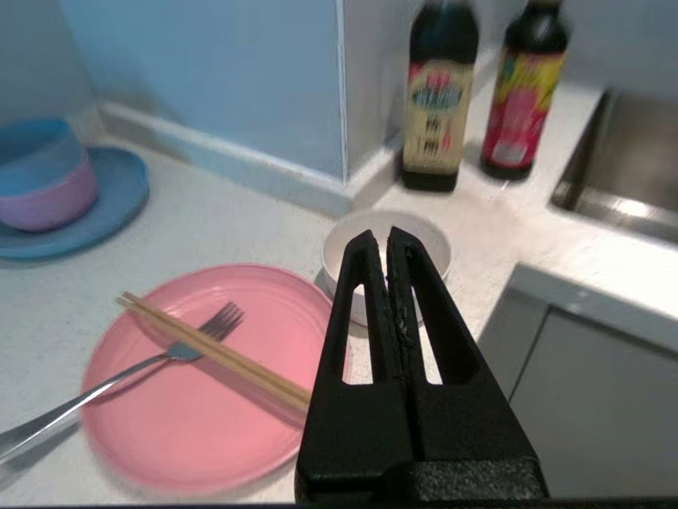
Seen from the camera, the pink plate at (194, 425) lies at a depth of 34.8 centimetres.
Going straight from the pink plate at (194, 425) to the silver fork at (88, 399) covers 8.4 centimetres.
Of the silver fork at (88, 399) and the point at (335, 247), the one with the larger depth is the point at (335, 247).
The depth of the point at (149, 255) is 50.6 centimetres.
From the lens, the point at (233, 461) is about 32.5 centimetres away.
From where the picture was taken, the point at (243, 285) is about 44.8 centimetres away.
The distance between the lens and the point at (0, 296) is 47.1 centimetres.
